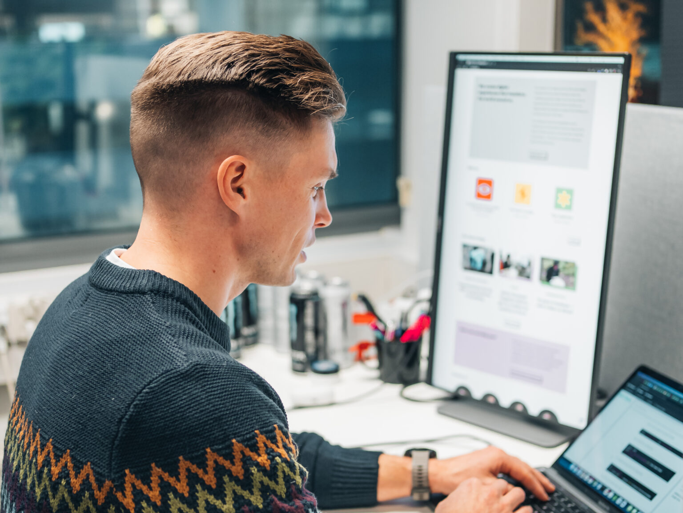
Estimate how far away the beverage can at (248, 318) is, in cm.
180.9
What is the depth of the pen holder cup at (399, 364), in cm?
157.1
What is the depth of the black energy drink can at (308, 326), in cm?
164.6
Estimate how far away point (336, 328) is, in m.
1.667
